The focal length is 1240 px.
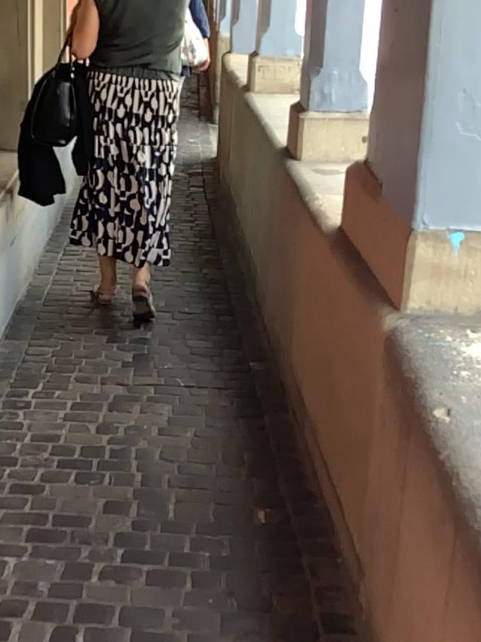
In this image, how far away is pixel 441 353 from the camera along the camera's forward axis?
2468 millimetres

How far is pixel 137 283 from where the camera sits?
4.83 m

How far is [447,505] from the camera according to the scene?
6.70 ft

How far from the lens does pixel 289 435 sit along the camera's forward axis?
3794 millimetres

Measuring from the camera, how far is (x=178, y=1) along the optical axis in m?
4.73

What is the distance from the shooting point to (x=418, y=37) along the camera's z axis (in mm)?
2600

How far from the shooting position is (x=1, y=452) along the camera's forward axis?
3575mm

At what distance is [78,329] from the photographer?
15.4 feet
